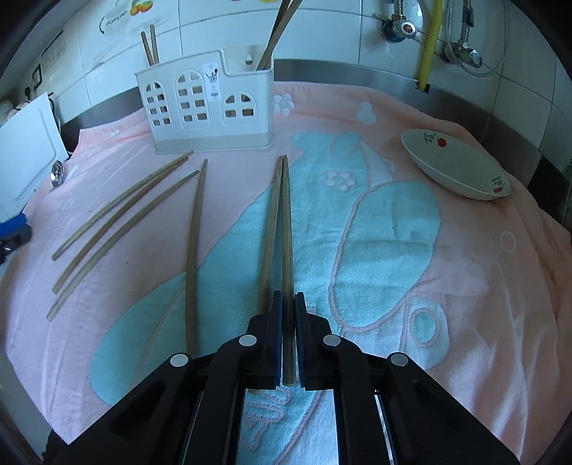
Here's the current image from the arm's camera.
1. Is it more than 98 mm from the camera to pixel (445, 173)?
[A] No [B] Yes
B
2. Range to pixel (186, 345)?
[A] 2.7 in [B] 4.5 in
B
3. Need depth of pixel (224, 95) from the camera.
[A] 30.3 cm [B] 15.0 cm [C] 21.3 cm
C
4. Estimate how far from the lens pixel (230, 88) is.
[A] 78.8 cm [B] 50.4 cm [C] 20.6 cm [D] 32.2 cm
C
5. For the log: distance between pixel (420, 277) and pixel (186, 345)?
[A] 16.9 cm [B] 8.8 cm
A
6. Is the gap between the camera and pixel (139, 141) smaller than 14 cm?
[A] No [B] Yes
A
